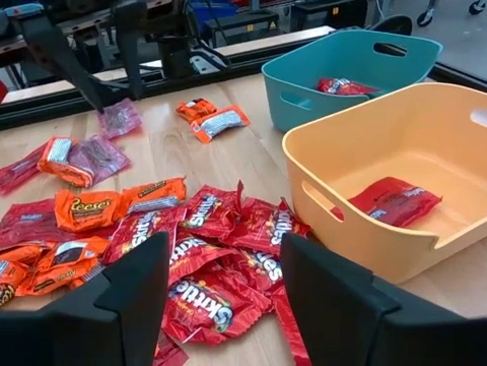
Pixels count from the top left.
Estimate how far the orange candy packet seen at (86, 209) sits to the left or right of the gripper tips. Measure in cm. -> 13 cm to the left
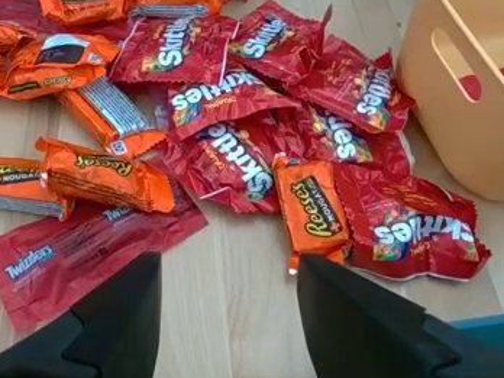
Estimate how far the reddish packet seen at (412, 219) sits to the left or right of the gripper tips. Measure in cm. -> 10 cm to the right
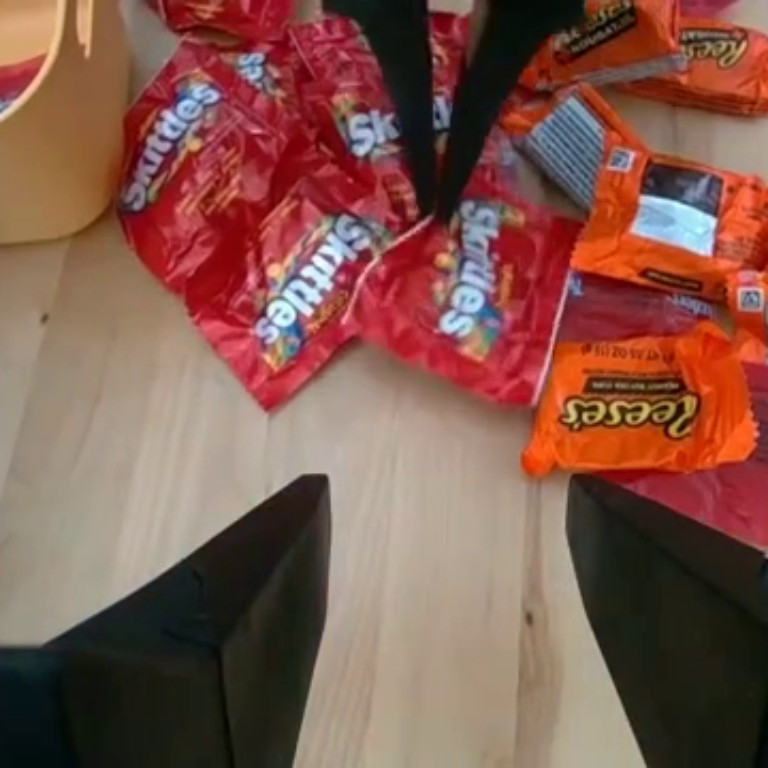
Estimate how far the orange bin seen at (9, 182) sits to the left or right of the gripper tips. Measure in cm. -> 14 cm to the left
